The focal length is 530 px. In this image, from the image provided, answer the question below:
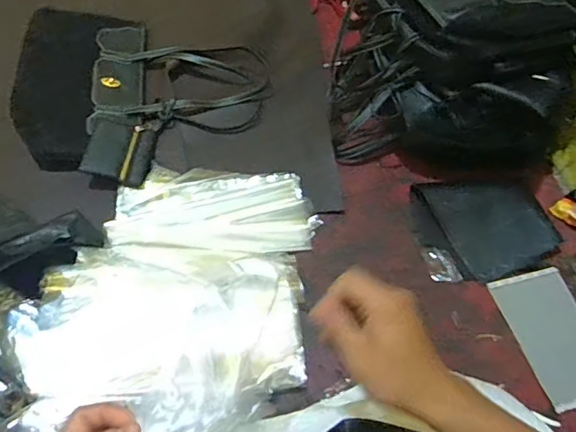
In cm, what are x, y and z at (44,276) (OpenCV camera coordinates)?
(-36.5, 9.0, 78.7)

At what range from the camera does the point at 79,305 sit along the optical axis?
0.754 meters

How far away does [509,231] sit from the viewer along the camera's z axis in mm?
956

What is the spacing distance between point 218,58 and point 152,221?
1.380ft

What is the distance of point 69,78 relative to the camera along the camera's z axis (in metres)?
0.957

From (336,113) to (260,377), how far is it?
51.2 centimetres

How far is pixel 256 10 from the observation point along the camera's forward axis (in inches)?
52.51

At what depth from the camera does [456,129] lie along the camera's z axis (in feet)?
3.030

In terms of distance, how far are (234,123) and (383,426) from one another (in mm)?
672

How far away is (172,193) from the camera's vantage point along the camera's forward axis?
915 millimetres

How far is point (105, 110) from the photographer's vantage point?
3.191 feet

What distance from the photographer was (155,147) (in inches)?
37.54

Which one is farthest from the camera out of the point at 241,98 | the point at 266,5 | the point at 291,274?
the point at 266,5

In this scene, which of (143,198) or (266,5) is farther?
(266,5)

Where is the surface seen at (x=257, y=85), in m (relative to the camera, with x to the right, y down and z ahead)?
(-0.064, -0.273, 1.077)

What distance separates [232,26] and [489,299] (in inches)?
36.22

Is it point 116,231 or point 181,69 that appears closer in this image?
point 116,231

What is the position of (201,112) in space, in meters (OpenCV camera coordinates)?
(-0.171, -0.203, 1.016)

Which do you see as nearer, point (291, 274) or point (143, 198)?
point (291, 274)

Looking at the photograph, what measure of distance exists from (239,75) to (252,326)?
54.2 cm

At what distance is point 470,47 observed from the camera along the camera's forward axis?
0.833m

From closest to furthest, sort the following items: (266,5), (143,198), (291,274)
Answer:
1. (291,274)
2. (143,198)
3. (266,5)

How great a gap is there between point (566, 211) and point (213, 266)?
26.33 inches
